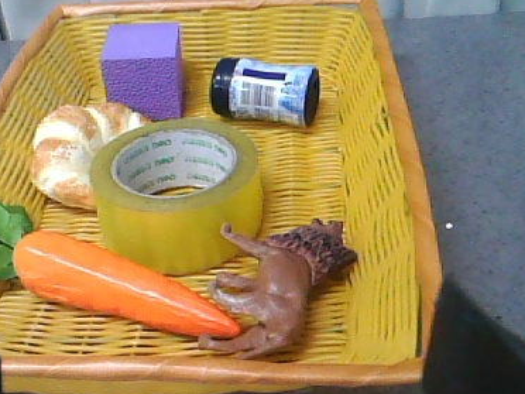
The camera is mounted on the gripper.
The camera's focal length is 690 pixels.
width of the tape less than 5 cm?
No.
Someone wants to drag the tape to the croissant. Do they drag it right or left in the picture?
Left.
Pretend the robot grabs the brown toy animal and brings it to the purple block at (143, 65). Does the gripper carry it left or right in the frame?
Left.
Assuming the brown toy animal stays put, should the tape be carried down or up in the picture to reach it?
Down.
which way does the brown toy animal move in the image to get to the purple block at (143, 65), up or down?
Up.
